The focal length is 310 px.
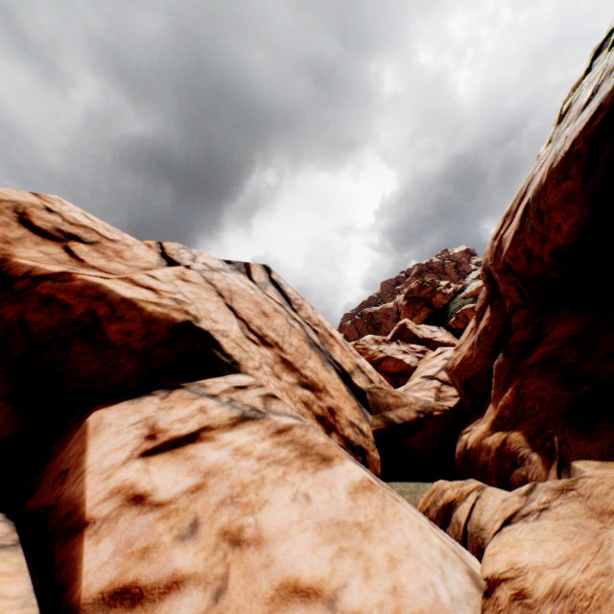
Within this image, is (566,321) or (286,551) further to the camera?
(566,321)

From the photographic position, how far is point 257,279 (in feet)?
51.5

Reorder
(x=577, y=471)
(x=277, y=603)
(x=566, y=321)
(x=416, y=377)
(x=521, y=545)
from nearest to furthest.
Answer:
(x=277, y=603), (x=521, y=545), (x=577, y=471), (x=566, y=321), (x=416, y=377)

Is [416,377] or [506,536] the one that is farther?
[416,377]

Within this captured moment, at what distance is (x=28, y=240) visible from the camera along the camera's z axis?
381 inches

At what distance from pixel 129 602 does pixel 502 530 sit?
185 inches

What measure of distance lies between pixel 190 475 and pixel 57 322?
5385mm

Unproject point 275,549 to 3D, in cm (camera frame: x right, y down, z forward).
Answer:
(-39, 299, 379)

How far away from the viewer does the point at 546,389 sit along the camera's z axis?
684 centimetres

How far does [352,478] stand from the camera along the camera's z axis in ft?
15.9

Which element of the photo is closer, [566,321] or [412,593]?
[412,593]

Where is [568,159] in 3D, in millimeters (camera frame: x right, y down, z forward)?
(4800, -2704, 5637)

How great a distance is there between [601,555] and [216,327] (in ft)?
29.3

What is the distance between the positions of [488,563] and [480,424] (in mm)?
6543

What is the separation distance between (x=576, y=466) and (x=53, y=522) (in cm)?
751

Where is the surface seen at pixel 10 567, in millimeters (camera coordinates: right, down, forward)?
(-3703, 3248, 3828)

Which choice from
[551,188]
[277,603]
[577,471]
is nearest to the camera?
[277,603]

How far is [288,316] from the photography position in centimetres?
1443

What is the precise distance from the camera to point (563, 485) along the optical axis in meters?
3.98

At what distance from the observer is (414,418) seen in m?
12.9

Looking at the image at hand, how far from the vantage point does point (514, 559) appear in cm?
329

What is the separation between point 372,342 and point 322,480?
2668 cm

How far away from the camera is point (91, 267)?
10219 millimetres
